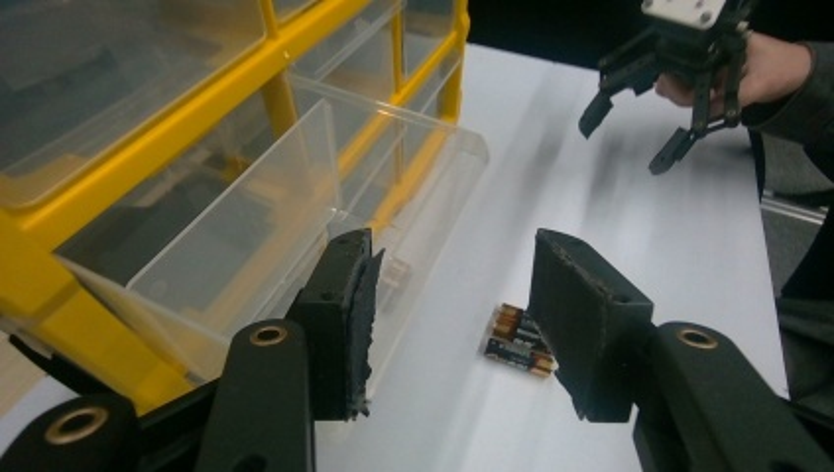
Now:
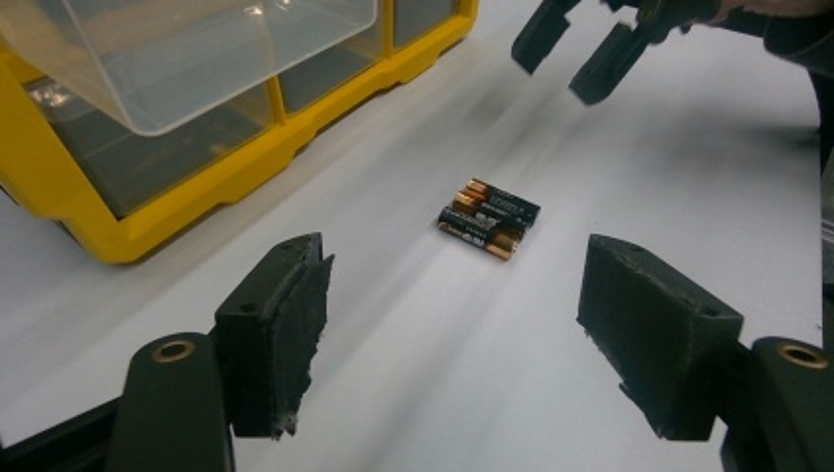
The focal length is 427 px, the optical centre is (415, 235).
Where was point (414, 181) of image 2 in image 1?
[451, 309]
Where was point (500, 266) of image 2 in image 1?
[542, 384]
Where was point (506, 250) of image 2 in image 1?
[547, 371]
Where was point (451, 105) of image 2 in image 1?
[459, 216]
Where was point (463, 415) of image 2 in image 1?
out of view
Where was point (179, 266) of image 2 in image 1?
hidden
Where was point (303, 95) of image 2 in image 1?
hidden
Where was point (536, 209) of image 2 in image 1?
hidden
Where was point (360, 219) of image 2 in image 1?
[418, 358]
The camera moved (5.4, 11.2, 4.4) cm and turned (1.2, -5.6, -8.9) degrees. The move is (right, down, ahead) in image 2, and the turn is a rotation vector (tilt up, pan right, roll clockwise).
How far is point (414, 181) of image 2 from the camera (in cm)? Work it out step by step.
Same point in image 1: (451, 309)
Lens distortion: small
Without the rotation = (451, 309) rotated by (-1.2, 5.6, 8.9) degrees = (481, 327)
Parallax in y = 327 - 181 = 146 px
Pixels from centre = 327 - 235 = 92 px
Depth = (focal length × move down - pixels from centre × move ahead) / parallax = (427 × 11.2 - 92 × 4.4) / 146 = (4782.4 - 404.8) / 146 = 4377.6 / 146 = 30.0 cm
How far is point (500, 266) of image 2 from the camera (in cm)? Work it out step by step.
Same point in image 1: (542, 384)
Lens distortion: small
Without the rotation = (542, 384) rotated by (-1.2, 5.6, 8.9) degrees = (563, 421)
Parallax in y = 421 - 266 = 155 px
Pixels from centre = 421 - 235 = 186 px
Depth = (focal length × move down - pixels from centre × move ahead) / parallax = (427 × 11.2 - 186 × 4.4) / 155 = (4782.4 - 818.4) / 155 = 3964 / 155 = 25.6 cm
